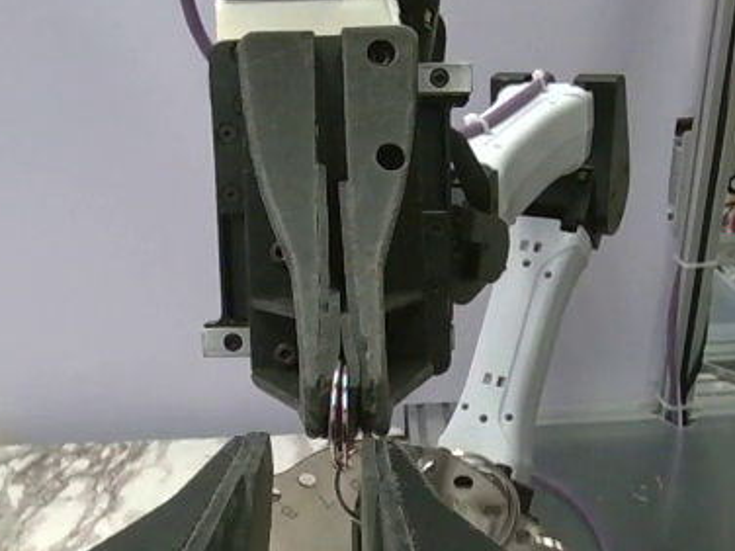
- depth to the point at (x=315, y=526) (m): 0.712
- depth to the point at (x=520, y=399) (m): 0.546
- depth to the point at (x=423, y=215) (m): 0.228
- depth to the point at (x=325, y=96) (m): 0.218
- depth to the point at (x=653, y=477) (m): 0.752
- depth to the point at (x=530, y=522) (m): 0.534
